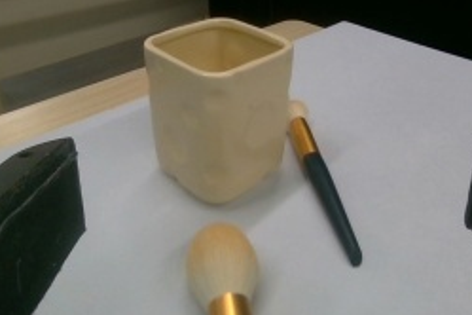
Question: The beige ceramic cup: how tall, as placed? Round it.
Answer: 11 cm

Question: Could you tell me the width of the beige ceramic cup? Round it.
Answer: 9 cm

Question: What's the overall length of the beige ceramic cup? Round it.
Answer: 14 cm

